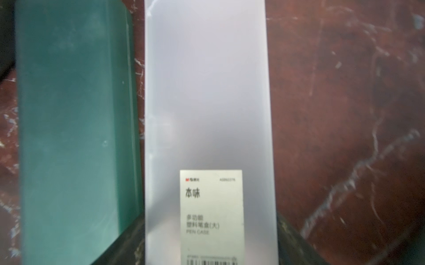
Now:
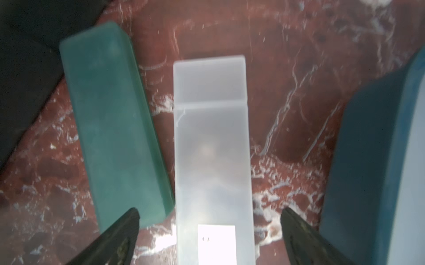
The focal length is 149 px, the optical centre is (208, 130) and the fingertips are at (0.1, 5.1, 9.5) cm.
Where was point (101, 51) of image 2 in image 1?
[74, 28]
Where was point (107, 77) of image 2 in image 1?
[75, 71]
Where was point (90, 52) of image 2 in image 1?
[58, 24]
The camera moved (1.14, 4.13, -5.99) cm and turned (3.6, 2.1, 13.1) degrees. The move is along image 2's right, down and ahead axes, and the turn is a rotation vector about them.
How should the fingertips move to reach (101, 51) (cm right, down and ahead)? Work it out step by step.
Same point in image 1: (74, 28)
Lens distortion: small
Corrected for the turn = (74, 28) rotated by (-3.6, -2.1, -13.1) degrees = (50, 71)
Disparity in x = 50 - 101 = -51 px
Pixels from centre = 50 - 208 = -158 px
Depth = (focal length · move right - pixels from centre · move ahead) / disparity = (149 · 1.14 - (-158) · (-5.99)) / (-51) = (169.86 - 946.42) / (-51) = -776.56 / (-51) = 15.2 cm
Right of the camera ≈ -10.9 cm
Down from the camera ≈ -7.5 cm
Offset = (right, down, depth) - fingertips = (-10.9, -7.5, 15.2) - (0.1, 5.1, 9.5) = (-11.0, -12.6, 5.7) cm
Would closing now pinch that exact spot? no
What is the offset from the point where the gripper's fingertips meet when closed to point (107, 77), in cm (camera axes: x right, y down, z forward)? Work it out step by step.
Same point in image 1: (75, 71)
Lens distortion: small
Corrected for the turn = (75, 71) rotated by (-3.6, -2.1, -13.1) degrees = (58, 112)
Disparity in x = 58 - 107 = -49 px
Pixels from centre = 58 - 208 = -150 px
Depth = (focal length · move right - pixels from centre · move ahead) / disparity = (149 · 1.14 - (-150) · (-5.99)) / (-49) = (169.86 - 898.5) / (-49) = -728.64 / (-49) = 14.9 cm
Right of the camera ≈ -10.1 cm
Down from the camera ≈ -4.9 cm
Offset = (right, down, depth) - fingertips = (-10.1, -4.9, 14.9) - (0.1, 5.1, 9.5) = (-10.2, -10.0, 5.4) cm
Would closing now pinch that exact spot? no
